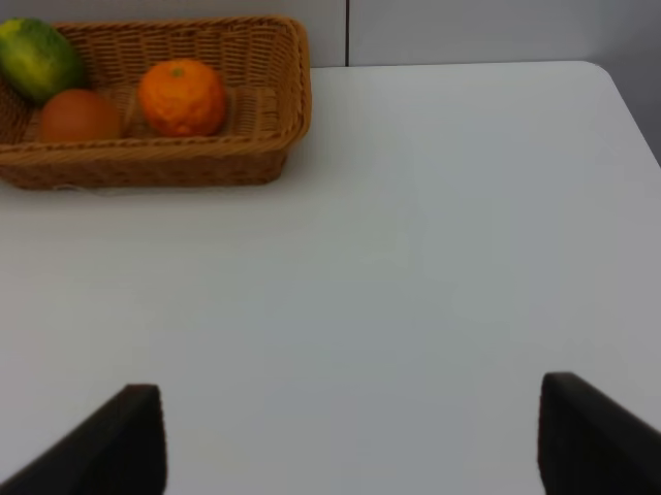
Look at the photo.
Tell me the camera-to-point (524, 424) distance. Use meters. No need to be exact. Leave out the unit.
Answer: 0.41
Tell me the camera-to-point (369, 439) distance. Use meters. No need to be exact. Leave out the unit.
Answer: 0.40
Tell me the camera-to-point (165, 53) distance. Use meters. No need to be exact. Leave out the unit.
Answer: 0.62
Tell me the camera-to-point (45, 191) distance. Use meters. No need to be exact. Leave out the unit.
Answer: 0.55
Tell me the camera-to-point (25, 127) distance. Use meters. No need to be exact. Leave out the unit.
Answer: 0.59
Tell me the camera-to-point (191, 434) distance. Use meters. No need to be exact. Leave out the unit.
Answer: 0.40
